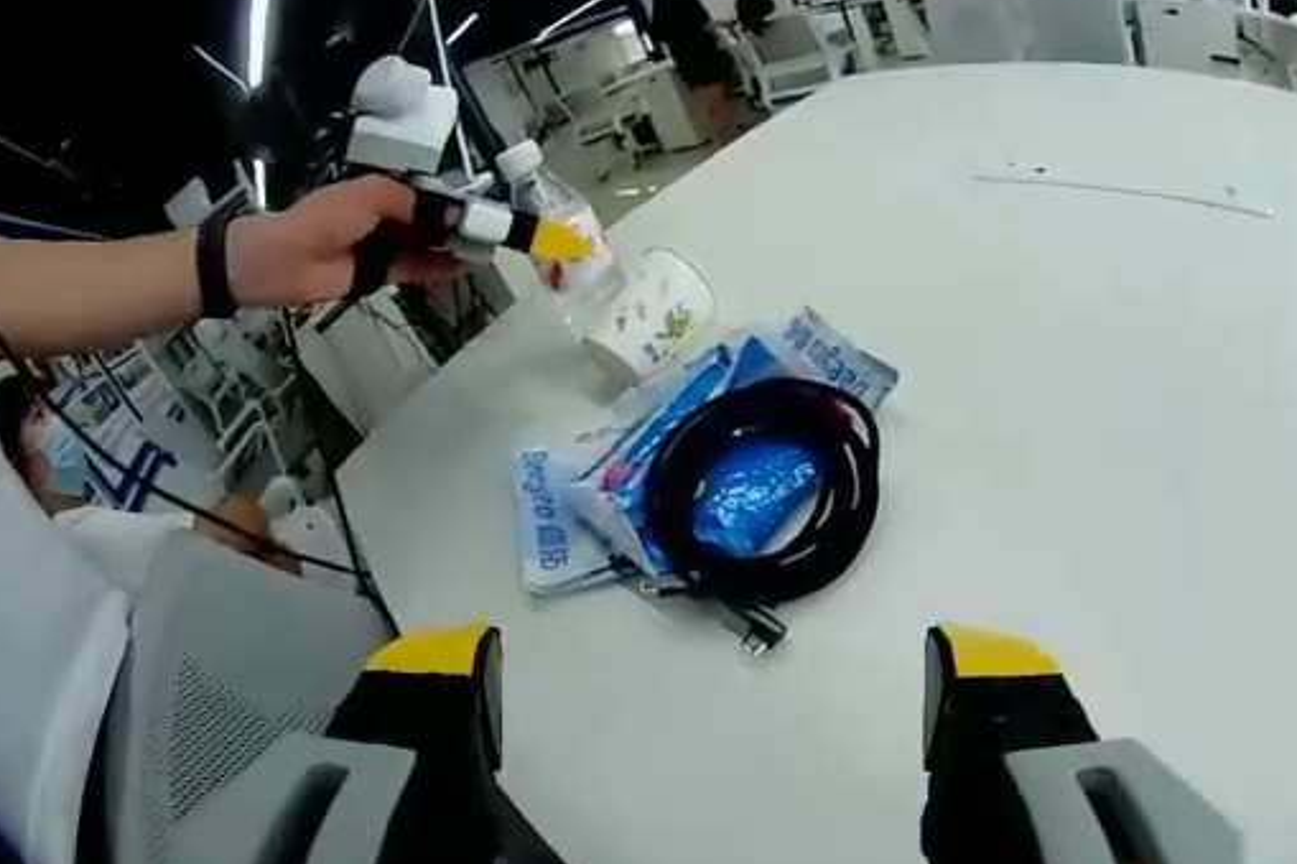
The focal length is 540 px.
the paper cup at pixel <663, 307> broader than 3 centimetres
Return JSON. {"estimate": true}
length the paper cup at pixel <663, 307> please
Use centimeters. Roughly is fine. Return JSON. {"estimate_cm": 9}
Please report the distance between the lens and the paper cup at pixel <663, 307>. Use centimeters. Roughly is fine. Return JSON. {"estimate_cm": 34}
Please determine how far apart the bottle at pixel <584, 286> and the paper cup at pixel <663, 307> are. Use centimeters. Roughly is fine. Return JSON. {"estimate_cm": 8}
